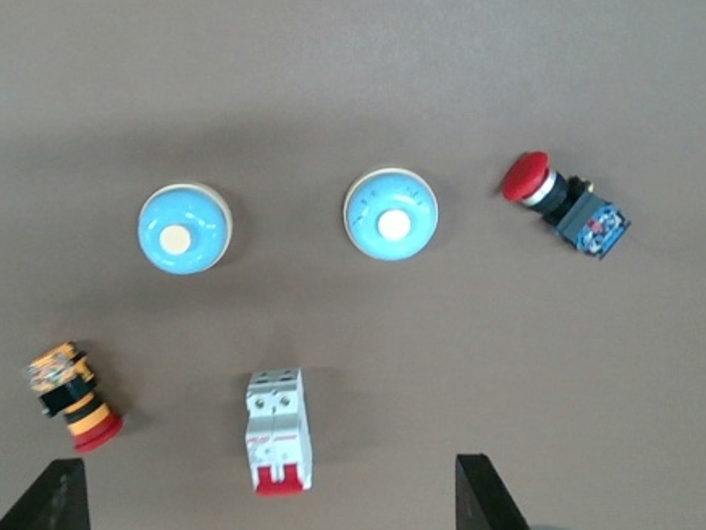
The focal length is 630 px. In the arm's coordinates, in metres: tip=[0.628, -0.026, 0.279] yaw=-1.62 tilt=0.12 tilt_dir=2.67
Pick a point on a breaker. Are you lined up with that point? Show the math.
Breaker: pixel (278, 440)
Where the gripper would land: (312, 235)
Error right in the picture ≈ -0.022 m
Error up in the picture ≈ -0.124 m
Picture right, in the arm's axes = (cos(yaw), sin(yaw)) = (cos(-1.62), sin(-1.62)) = (-0.049, -0.999)
Picture up, in the arm's axes = (-sin(yaw), cos(yaw)) = (0.999, -0.049)
Move = error right * picture right + error up * picture up = -0.022 * (-0.049, -0.999) + (-0.124) * (0.999, -0.049) = (-0.123, 0.028) m
Target = tip + move = (0.628, -0.026) + (-0.123, 0.028) = (0.505, 0.002) m
Length of the move = sqrt((-0.123)^2 + 0.028^2) = 0.126 m
Lined up (within 0.02 m)? 0.126 >= 0.02, so no
